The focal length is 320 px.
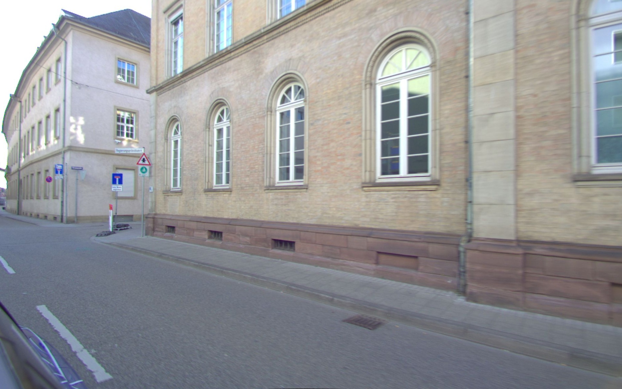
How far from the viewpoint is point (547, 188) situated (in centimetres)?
439

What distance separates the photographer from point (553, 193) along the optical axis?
434 cm

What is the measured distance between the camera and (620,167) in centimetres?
408

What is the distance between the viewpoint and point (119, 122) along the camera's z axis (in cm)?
2801

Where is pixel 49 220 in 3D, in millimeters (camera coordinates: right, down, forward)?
(-19389, 1974, 24409)

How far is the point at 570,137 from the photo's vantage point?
4236 millimetres

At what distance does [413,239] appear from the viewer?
5739mm

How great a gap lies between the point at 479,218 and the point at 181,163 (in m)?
10.0

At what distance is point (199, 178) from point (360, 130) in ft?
20.8

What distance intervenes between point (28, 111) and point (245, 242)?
3443cm

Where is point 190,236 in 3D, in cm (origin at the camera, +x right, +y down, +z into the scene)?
(-394, 144, 1099)

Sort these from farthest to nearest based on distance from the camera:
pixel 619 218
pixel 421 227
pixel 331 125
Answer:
pixel 331 125 → pixel 421 227 → pixel 619 218

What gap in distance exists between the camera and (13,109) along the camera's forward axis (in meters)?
40.5

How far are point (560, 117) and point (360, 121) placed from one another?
3.28 metres

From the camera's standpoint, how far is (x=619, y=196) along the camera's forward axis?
3926 millimetres

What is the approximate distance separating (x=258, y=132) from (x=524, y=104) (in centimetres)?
612

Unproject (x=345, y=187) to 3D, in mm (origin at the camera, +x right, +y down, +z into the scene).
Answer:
(828, -131, 6879)

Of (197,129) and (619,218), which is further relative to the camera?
(197,129)

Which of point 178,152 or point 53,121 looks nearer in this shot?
point 178,152

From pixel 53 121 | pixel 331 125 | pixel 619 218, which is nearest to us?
pixel 619 218

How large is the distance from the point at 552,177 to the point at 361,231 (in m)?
3.22

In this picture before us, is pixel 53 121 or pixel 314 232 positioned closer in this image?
pixel 314 232

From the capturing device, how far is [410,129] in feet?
20.5
